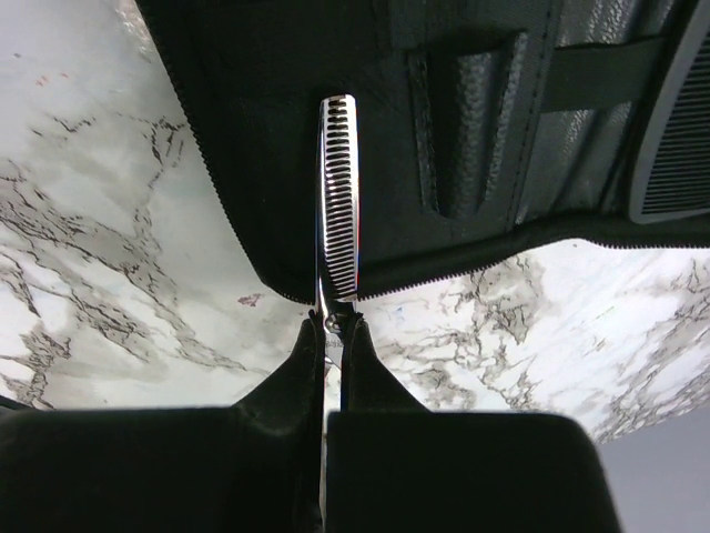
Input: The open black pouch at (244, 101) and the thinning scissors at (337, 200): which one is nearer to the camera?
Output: The open black pouch
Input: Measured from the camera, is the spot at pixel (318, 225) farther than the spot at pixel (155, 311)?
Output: No
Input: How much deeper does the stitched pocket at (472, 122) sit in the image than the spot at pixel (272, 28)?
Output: Around 0.025 meters
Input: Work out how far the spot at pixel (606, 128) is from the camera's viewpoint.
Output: Around 0.133 meters
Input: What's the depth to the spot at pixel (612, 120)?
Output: Around 0.131 meters
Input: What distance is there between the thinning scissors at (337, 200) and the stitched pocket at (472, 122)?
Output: Around 0.042 meters
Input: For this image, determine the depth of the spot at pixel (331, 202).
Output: Around 0.124 meters
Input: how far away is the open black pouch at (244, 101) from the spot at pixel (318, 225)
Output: Around 0.040 meters
